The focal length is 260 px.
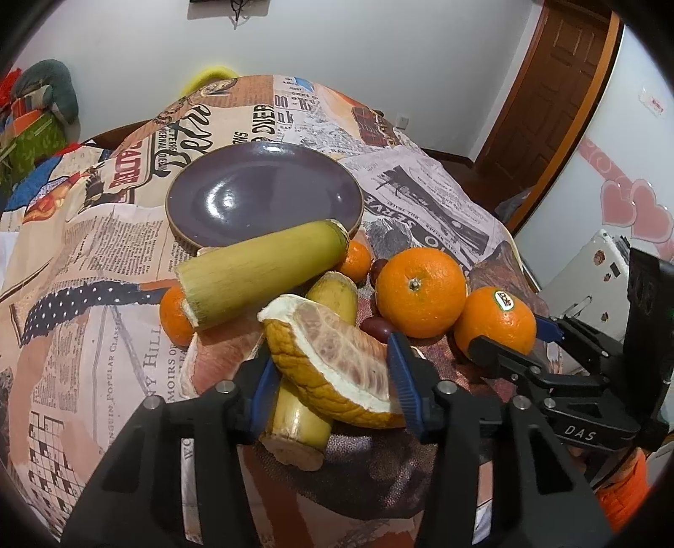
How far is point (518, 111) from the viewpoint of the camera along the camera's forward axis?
4.518ft

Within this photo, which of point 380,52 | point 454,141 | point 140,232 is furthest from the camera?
point 454,141

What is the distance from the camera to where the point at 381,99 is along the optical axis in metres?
1.406

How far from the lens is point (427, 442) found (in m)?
0.064

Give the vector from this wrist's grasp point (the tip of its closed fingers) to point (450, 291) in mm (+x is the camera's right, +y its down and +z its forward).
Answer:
(73, -22, 25)

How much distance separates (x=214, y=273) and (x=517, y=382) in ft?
0.556

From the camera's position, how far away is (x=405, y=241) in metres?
0.243

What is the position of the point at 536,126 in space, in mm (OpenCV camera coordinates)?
(1488, -1095, 1282)

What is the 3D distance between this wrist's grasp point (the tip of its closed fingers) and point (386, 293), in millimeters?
52

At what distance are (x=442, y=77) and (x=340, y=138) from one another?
1641 mm

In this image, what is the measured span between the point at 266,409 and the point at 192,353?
5.4 centimetres

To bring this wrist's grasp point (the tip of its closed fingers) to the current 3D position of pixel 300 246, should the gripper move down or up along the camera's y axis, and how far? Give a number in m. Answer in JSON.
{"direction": "up", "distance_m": 0.049}

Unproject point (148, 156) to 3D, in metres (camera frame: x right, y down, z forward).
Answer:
(-0.260, -0.159, 0.259)

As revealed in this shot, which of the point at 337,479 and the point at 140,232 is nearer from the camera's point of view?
the point at 337,479

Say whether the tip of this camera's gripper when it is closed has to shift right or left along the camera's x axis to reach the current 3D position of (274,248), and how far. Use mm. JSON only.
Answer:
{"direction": "left", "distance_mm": 33}

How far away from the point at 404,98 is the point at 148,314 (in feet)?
6.102

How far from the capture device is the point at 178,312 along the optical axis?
122mm

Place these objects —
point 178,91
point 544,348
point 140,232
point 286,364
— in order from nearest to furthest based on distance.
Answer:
point 286,364, point 140,232, point 544,348, point 178,91

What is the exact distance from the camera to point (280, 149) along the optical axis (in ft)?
0.946

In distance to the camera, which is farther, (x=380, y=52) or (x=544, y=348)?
(x=380, y=52)

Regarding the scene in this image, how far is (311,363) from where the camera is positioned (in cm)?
8.7

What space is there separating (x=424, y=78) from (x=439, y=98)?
8.90 inches

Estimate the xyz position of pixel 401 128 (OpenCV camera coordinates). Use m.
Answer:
(0.461, -1.048, 1.646)

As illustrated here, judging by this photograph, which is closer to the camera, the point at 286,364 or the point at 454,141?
the point at 286,364

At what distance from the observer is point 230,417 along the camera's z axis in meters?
0.065

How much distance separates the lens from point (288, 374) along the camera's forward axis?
0.093 meters

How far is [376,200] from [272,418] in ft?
0.812
